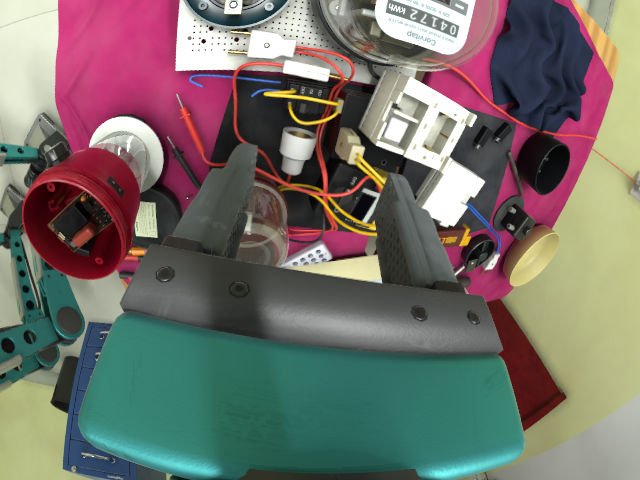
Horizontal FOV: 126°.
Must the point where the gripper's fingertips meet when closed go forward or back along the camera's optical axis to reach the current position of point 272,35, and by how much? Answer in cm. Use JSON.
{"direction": "forward", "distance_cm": 5.8}

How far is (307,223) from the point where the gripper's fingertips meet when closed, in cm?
23.9

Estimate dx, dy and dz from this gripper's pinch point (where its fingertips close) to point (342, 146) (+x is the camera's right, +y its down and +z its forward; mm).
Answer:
(22, -57, 115)

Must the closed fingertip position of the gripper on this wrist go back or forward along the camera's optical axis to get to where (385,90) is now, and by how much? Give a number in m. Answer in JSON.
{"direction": "forward", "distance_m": 0.083}

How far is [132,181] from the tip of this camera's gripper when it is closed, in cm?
14.6

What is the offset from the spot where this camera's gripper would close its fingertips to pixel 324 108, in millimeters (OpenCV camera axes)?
(5, -100, 120)

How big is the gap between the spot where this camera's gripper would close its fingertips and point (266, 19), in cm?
17.2

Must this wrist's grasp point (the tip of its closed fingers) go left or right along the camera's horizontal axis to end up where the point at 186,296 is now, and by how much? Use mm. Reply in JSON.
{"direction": "left", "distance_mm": 28}

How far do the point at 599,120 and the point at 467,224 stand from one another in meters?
0.403

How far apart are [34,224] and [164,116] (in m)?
0.172

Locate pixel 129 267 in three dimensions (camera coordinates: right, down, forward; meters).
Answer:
(-0.282, 0.041, 0.364)

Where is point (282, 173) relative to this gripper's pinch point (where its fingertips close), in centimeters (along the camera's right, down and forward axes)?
(-4.4, -4.7, 18.3)

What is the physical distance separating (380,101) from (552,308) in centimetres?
107.3

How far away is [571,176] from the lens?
1.454 ft

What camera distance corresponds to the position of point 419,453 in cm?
4.1

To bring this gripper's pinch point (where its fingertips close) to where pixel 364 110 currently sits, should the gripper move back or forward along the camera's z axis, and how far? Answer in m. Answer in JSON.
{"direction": "forward", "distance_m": 0.115}

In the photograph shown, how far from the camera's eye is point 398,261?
116 millimetres

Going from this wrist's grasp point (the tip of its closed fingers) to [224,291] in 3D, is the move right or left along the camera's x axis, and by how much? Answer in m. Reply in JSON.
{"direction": "left", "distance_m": 0.020}

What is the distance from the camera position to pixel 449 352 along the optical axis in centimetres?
6.1

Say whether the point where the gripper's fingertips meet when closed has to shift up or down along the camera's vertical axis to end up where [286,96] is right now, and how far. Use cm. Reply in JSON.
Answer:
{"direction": "up", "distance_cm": 9.6}
